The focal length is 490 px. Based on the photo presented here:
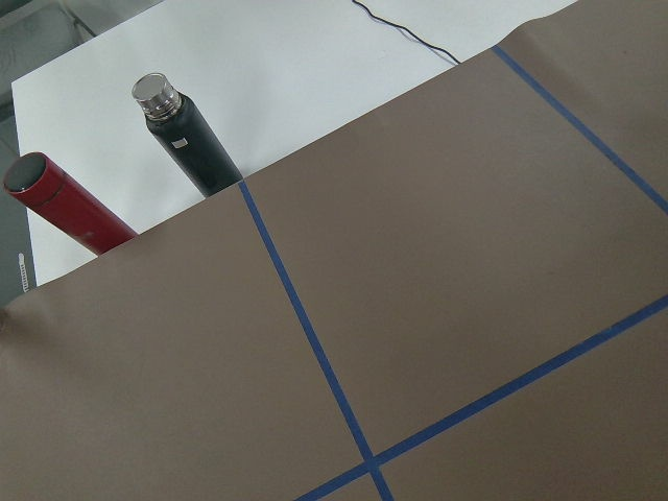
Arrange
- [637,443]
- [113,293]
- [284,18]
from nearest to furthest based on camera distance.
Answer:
[637,443], [113,293], [284,18]

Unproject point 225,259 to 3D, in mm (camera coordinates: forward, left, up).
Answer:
(614, 137, -8)

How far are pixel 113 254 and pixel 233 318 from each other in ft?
0.701

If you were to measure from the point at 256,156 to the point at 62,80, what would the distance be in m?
0.558

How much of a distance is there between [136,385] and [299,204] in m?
0.292

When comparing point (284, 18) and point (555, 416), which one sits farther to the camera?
point (284, 18)

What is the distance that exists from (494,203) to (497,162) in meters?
0.059

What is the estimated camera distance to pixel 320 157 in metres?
0.655

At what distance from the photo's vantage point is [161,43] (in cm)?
103.6

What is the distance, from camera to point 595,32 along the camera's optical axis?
648mm

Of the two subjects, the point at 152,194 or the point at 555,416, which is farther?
the point at 152,194

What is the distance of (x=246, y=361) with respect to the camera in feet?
1.790

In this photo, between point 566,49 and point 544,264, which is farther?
point 566,49

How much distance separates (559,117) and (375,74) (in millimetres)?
357

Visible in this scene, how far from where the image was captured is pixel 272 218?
62.7cm

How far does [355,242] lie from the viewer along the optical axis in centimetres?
58.4

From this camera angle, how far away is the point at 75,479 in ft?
1.733

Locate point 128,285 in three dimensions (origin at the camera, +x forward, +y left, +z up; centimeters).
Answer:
(63.0, 26.7, -4.2)

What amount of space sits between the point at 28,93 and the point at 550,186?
1.088 metres

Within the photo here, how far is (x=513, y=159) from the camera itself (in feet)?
1.927

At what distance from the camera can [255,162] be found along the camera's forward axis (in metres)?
0.822

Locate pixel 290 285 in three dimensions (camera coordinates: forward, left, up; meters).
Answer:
(0.578, 0.052, -0.038)

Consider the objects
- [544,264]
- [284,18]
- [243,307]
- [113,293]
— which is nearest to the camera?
[544,264]
